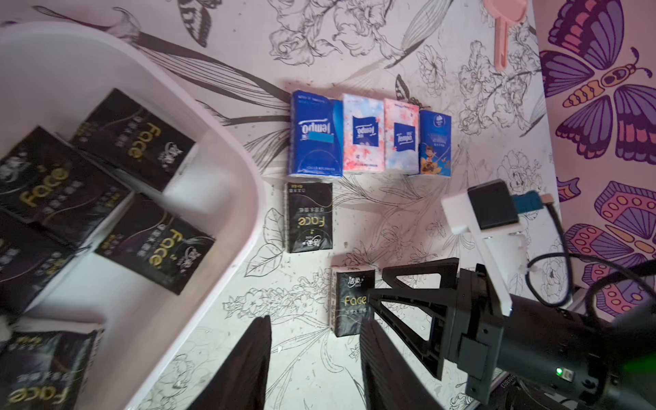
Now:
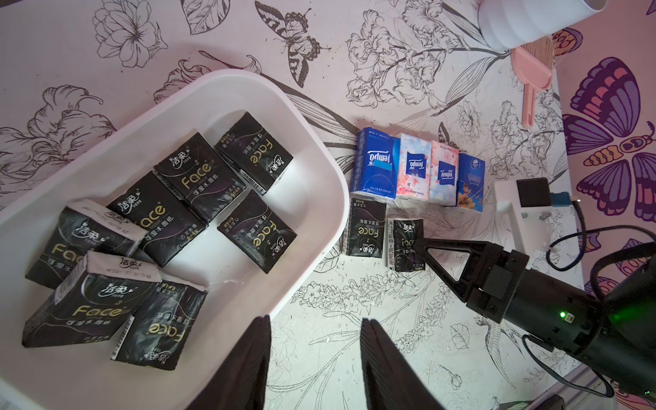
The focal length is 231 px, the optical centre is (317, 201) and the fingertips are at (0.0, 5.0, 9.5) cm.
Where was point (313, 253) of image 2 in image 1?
[225, 267]
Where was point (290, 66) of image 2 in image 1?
[183, 18]
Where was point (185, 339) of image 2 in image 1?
[75, 395]
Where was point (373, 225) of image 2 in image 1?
[317, 212]
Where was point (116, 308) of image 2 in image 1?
out of view
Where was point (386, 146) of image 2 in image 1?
[324, 112]
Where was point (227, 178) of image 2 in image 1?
[97, 184]
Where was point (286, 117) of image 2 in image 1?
[163, 92]
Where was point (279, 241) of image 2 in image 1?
[189, 253]
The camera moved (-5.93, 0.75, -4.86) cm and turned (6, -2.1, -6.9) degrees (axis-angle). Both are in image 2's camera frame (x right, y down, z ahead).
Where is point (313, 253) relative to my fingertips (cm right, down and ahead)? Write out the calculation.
Match in image 1: (225, 267)
Lens distortion: small
Corrected for the turn = (225, 267) rotated by (-6, 2.1, 6.9) degrees = (223, 281)
Parallax in x = 223 − 313 = -90 px
Pixels from centre = 223 − 317 = -94 px
Depth = (focal length × move right − pixels from centre × move ahead) ÷ parallax = (231 × (-5.93) − (-94) × (-4.86)) ÷ (-90) = (-1369.83 − 456.84) ÷ (-90) = -1826.67 ÷ (-90) = 20.3 cm
Right of the camera ≈ -0.4 cm
Down from the camera ≈ 4.3 cm
Offset = (right, down, depth) − fingertips = (-0.4, 4.3, 20.3) − (0.0, 5.0, 9.5) = (-0.4, -0.7, 10.8) cm
Between the fingers? no
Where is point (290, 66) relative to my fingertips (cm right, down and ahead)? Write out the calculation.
Match in image 1: (183, 18)
Lens distortion: small
Corrected for the turn = (183, 18) rotated by (-6, 2.1, 6.9) degrees = (223, 45)
Parallax in x = 223 − 290 = -67 px
Pixels from centre = 223 − 317 = -94 px
Depth = (focal length × move right − pixels from centre × move ahead) ÷ parallax = (231 × (-5.93) − (-94) × (-4.86)) ÷ (-67) = (-1369.83 − 456.84) ÷ (-67) = -1826.67 ÷ (-67) = 27.3 cm
Right of the camera ≈ -3.1 cm
Down from the camera ≈ -15.0 cm
Offset = (right, down, depth) − fingertips = (-3.1, -15.0, 27.3) − (0.0, 5.0, 9.5) = (-3.1, -20.0, 17.8) cm
Between the fingers? no
